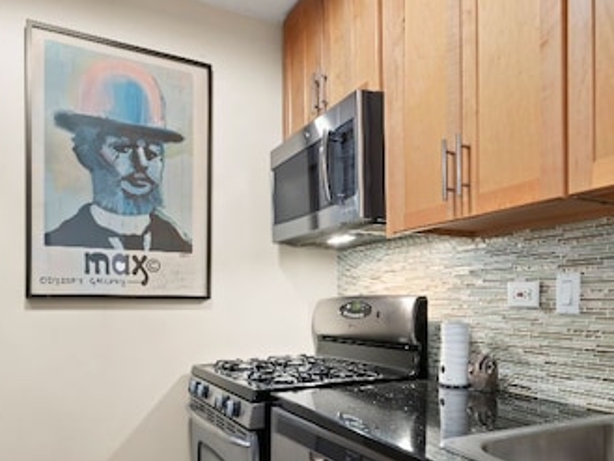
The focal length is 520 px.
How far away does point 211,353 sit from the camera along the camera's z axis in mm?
2331

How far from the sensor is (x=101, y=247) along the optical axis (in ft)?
7.12

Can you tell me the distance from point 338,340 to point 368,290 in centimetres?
27

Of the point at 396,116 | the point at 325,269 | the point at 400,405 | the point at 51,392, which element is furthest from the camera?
the point at 325,269

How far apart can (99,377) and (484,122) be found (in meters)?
1.75

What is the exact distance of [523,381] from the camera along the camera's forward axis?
1.56 m

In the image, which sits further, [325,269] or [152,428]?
[325,269]

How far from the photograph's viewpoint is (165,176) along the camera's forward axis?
232cm

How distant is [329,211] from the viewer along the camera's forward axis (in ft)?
6.33

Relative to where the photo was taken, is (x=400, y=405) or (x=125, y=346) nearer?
(x=400, y=405)

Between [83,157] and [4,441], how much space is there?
114cm

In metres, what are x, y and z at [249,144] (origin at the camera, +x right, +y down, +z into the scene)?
(-0.27, -0.39, 2.53)

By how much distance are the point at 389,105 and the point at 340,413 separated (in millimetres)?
984

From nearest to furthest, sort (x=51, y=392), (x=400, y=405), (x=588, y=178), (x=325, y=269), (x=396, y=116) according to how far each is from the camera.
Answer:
(x=588, y=178) < (x=400, y=405) < (x=396, y=116) < (x=51, y=392) < (x=325, y=269)

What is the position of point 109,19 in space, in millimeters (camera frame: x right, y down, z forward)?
(-813, -855, 2325)

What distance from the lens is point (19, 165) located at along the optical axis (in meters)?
2.09

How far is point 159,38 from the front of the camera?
7.91 ft

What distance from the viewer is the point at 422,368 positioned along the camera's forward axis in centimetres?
185

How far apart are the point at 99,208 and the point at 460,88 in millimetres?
1493

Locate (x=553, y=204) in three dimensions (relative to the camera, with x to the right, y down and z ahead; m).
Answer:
(0.58, -0.06, 1.22)

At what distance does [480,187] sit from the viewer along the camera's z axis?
1330 millimetres

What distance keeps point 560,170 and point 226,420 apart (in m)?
1.28

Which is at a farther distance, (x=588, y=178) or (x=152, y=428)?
(x=152, y=428)
